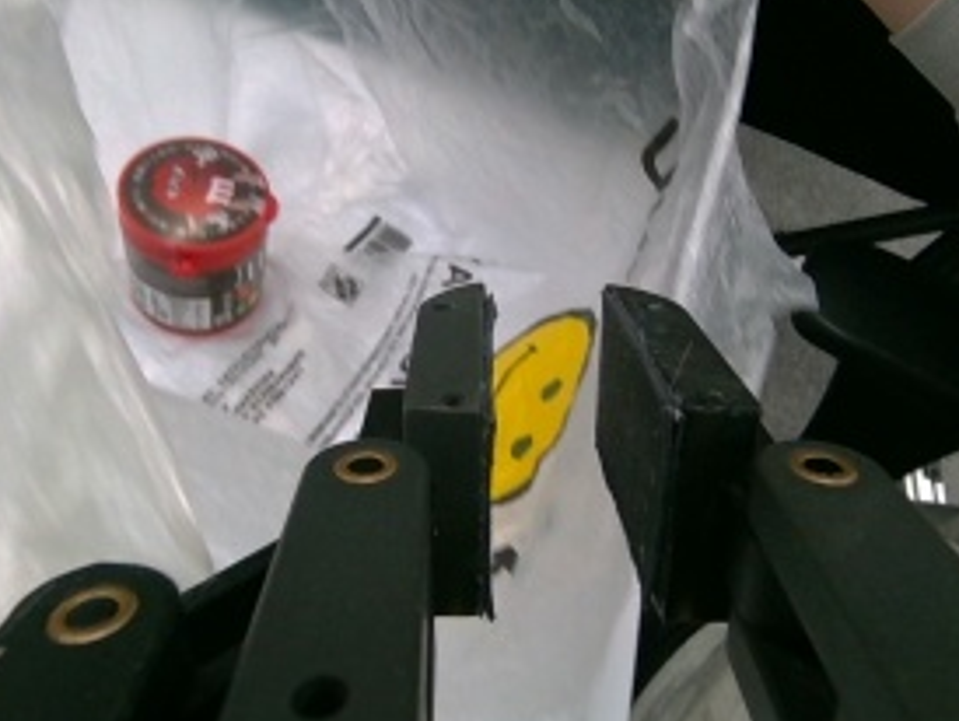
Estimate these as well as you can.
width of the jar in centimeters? 5.9 cm
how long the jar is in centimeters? 9.2 cm
